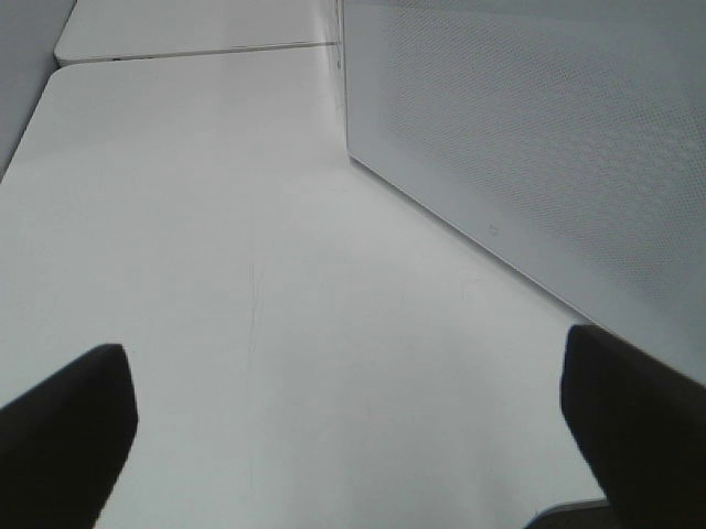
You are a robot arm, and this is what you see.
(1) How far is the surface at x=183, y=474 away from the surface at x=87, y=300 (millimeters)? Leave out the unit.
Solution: 175
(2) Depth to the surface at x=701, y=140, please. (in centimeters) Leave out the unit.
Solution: 27.6
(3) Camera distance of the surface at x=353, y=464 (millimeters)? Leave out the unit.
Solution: 352
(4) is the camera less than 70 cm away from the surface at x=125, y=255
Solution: yes
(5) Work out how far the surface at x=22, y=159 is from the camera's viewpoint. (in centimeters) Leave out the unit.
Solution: 57.2
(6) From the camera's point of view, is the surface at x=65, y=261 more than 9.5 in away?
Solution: yes
